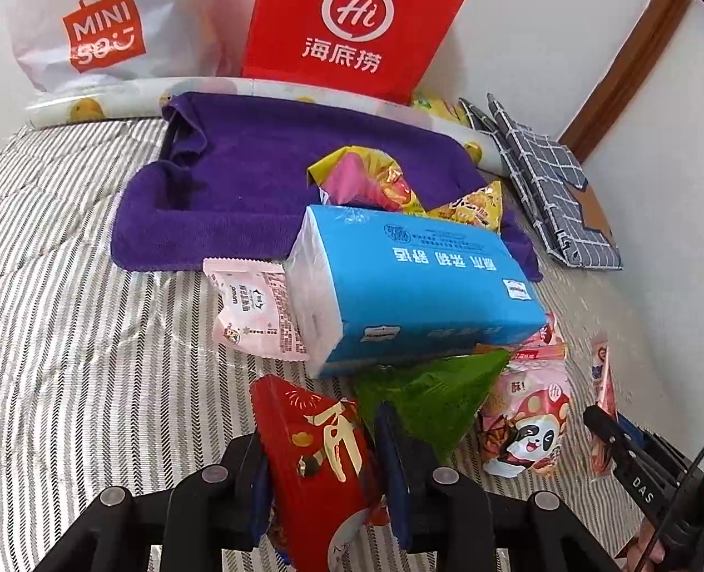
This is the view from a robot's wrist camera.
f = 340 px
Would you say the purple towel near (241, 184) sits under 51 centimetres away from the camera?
Yep

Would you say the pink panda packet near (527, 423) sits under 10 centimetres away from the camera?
Nope

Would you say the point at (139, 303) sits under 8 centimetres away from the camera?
Nope

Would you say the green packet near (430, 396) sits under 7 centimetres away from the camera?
Nope

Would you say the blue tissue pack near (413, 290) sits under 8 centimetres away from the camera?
Nope

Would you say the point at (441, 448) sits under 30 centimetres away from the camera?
Yep

